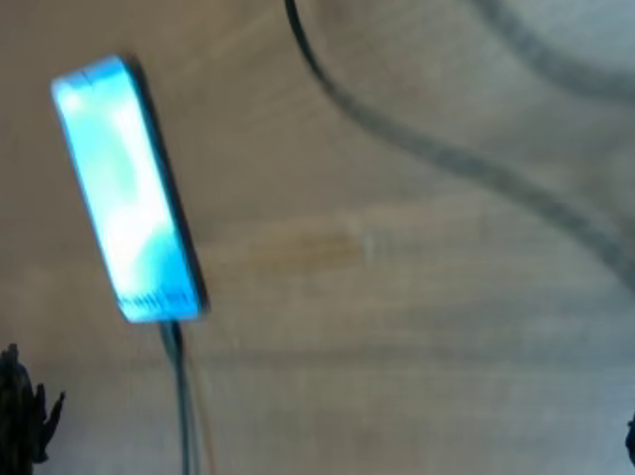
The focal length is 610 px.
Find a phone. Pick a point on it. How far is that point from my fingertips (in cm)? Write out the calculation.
Where the fingertips would meet: pixel (355, 401), depth ≈ 9.5 cm
Phone: pixel (102, 94), depth ≈ 36.6 cm
Ahead = object depth - fingertip depth = 36.6 - 9.5 = 27.1 cm
Right of the fingertips ≈ -15.3 cm
Down from the fingertips ≈ -8.5 cm
Straight-line distance = √(ahead² + right² + down²) = √(27.1² + (-15.3)² + (-8.5)²) = 32.3 cm
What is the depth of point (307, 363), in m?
0.34
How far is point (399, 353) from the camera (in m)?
0.31
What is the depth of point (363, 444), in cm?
33.5
